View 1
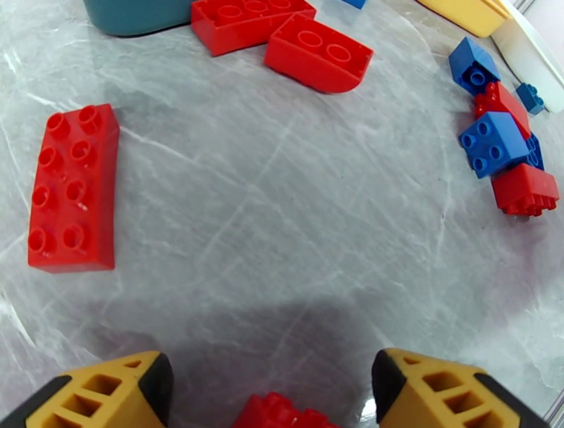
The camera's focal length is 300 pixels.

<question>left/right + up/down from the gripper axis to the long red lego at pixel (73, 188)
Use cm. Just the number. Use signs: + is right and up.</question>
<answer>(-7, 6)</answer>
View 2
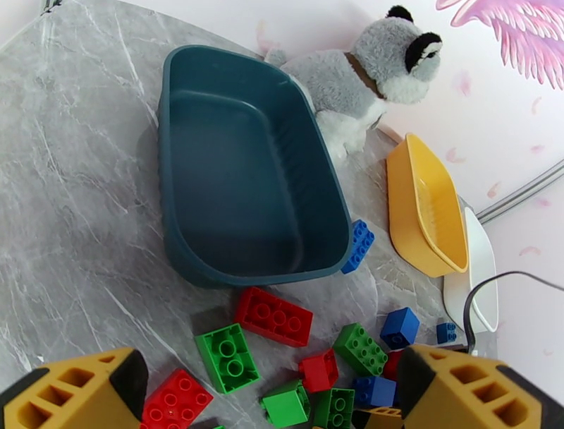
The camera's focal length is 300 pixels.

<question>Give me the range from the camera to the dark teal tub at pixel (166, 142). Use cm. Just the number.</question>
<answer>19</answer>
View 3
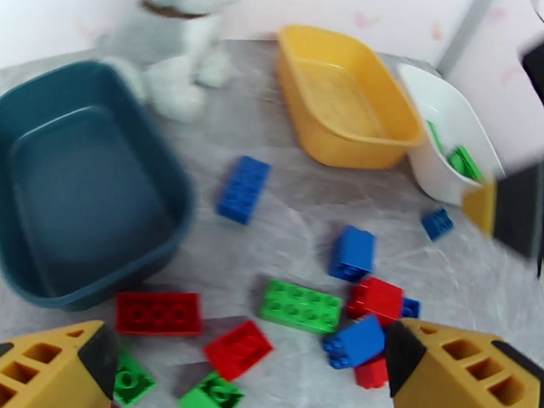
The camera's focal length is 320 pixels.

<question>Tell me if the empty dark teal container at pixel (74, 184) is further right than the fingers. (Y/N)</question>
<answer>N.</answer>
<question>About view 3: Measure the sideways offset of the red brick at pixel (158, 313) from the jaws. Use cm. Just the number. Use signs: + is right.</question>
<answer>-7</answer>
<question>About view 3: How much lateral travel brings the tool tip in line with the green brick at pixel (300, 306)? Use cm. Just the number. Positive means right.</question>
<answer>4</answer>
